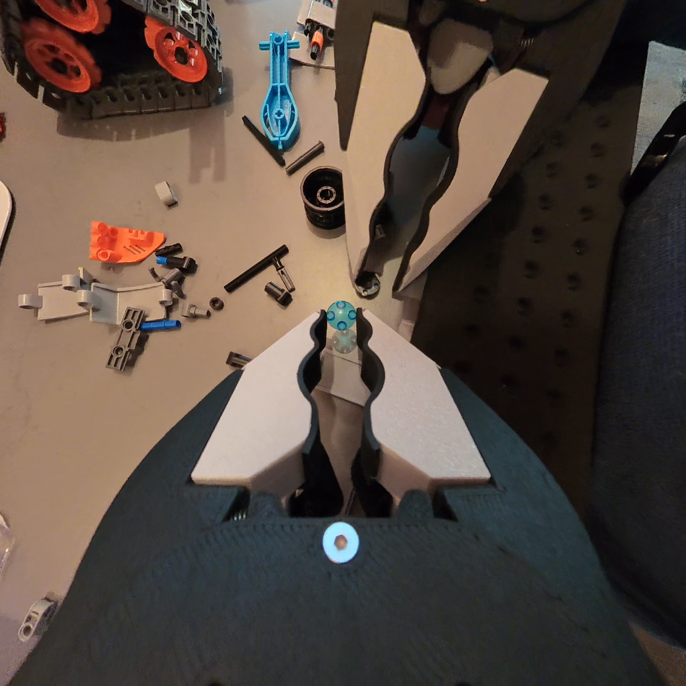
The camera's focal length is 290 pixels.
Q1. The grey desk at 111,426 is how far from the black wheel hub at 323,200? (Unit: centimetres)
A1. ~18.5 centimetres

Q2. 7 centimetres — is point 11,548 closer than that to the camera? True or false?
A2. False

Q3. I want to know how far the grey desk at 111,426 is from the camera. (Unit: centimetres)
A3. ~16.9 centimetres

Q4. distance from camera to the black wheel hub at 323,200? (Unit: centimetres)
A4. ~17.6 centimetres

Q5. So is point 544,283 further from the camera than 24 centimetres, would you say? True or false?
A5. False

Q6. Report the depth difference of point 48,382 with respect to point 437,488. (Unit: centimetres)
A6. ~11.3 centimetres

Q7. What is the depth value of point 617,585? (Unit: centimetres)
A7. ~16.1 centimetres

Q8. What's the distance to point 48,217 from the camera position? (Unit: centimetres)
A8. ~19.6 centimetres

